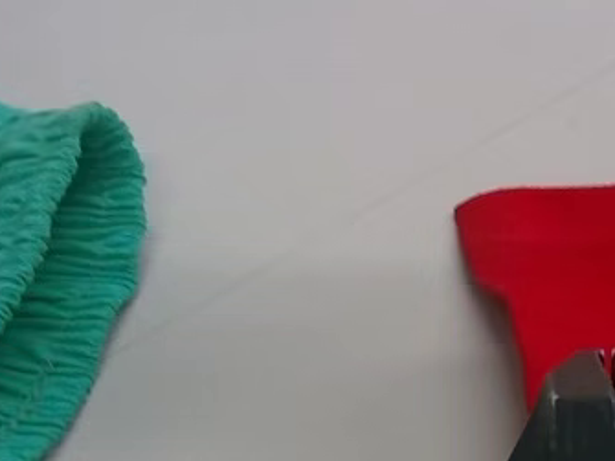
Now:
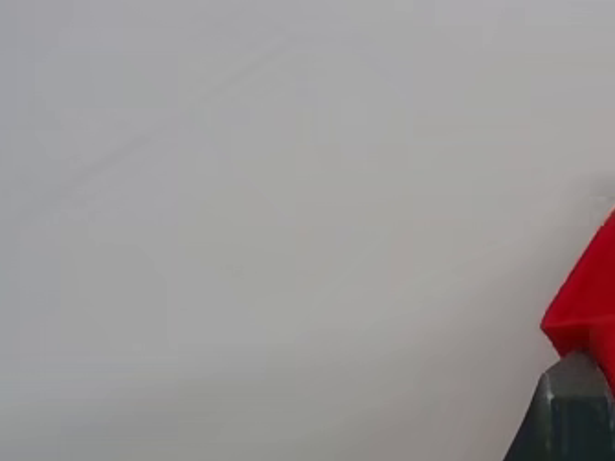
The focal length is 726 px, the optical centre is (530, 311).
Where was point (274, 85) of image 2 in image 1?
[519, 111]
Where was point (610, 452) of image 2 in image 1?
on the gripper
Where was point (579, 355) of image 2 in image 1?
on the gripper
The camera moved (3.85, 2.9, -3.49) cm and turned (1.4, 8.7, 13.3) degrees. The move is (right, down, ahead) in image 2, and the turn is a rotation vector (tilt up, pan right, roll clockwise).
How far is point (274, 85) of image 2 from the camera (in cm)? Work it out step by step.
Match in image 1: (519, 111)
Lens distortion: small
Without the rotation = (519, 111) rotated by (-1.4, -8.7, -13.3) degrees = (364, 147)
Shift in x = 364 − 274 = 90 px
Pixels from centre = 364 − 530 = -166 px
Depth = (focal length × move right − pixels from centre × move ahead) / shift = (726 × 3.85 − (-166) × (-3.49)) / 90 = (2795.1 − 579.34) / 90 = 2215.76 / 90 = 24.6 cm
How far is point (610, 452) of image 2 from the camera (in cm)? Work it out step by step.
Match in image 1: it moves with the camera, so can't triangulate
Depth by eye ≈ 6.6 cm
